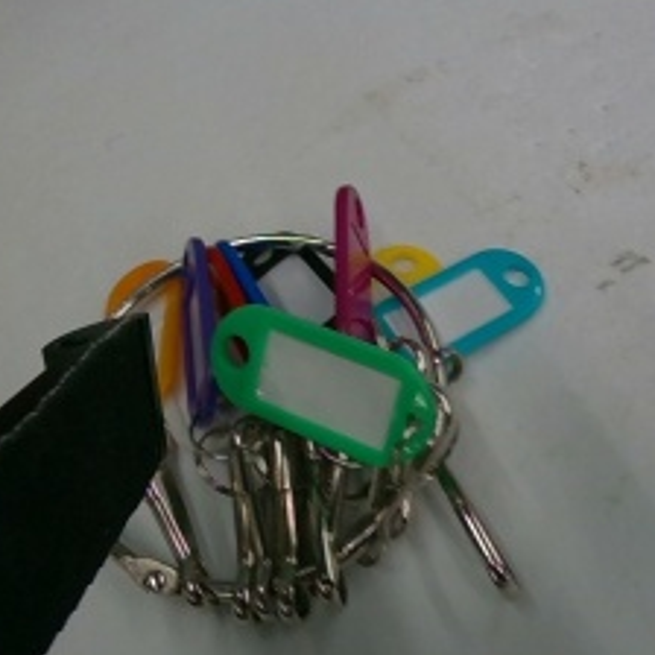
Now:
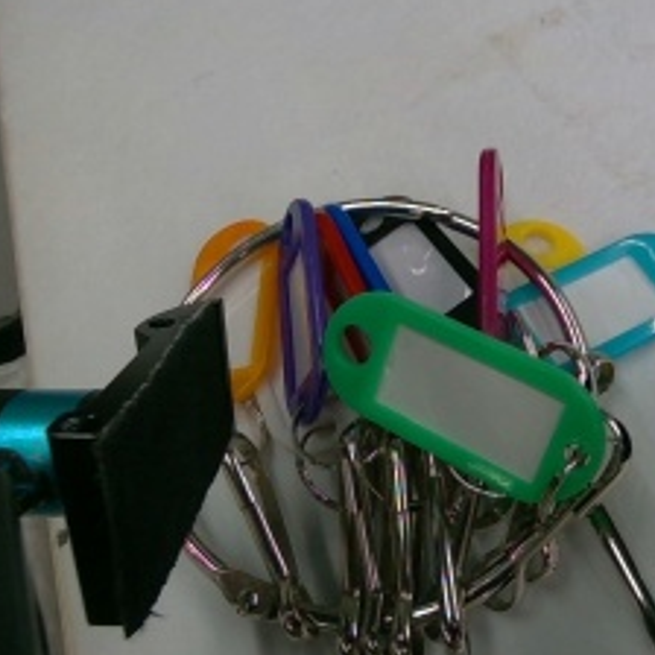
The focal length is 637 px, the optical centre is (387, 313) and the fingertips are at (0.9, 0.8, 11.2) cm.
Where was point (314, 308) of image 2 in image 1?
[207, 328]
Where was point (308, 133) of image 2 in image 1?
[208, 183]
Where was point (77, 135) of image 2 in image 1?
out of view
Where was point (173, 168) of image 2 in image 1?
[87, 220]
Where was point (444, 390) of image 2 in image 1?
[309, 381]
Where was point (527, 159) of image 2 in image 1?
[396, 194]
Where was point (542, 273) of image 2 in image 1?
[401, 286]
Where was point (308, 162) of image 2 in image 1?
[208, 208]
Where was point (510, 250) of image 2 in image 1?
[373, 268]
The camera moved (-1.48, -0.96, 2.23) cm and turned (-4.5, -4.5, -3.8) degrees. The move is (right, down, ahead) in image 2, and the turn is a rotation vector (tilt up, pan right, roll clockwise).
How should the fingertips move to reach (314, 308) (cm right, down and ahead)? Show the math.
Match in image 1: (207, 328)
Lens distortion: small
Without the rotation = (207, 328) rotated by (4.5, 4.5, 3.8) degrees = (261, 268)
Parallax in x = 261 - 314 = -53 px
Pixels from centre = 261 - 387 = -126 px
Depth = (focal length * move right - pixels from centre * move ahead) / parallax = (637 * (-1.48) - (-126) * 2.23) / (-53) = (-942.76 - (-280.98)) / (-53) = -661.78 / (-53) = 12.5 cm
Right of the camera = (x - centre x) * depth / focal length = (314 - 387) * 12.5 / 637 = -1.4 cm
Down from the camera = (y - centre y) * depth / focal length = (308 - 313) * 12.5 / 637 = -0.1 cm
From the fingertips = (right, down, depth) - fingertips = (-1.4, -0.1, 12.5) - (0.9, 0.8, 11.2) = (-2.3, -0.9, 1.3) cm
Between the fingers? maybe
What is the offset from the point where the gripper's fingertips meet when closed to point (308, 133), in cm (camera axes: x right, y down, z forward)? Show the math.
Match in image 1: (208, 183)
Lens distortion: small
Without the rotation = (208, 183) rotated by (4.5, 4.5, 3.8) degrees = (269, 123)
Parallax in x = 269 - 308 = -39 px
Pixels from centre = 269 - 387 = -118 px
Depth = (focal length * move right - pixels from centre * move ahead) / parallax = (637 * (-1.48) - (-118) * 2.23) / (-39) = (-942.76 - (-263.14)) / (-39) = -679.62 / (-39) = 17.4 cm
Right of the camera = (x - centre x) * depth / focal length = (308 - 387) * 17.4 / 637 = -2.2 cm
Down from the camera = (y - centre y) * depth / focal length = (133 - 313) * 17.4 / 637 = -4.9 cm
From the fingertips = (right, down, depth) - fingertips = (-2.2, -4.9, 17.4) - (0.9, 0.8, 11.2) = (-3.1, -5.7, 6.2) cm
Between the fingers? no
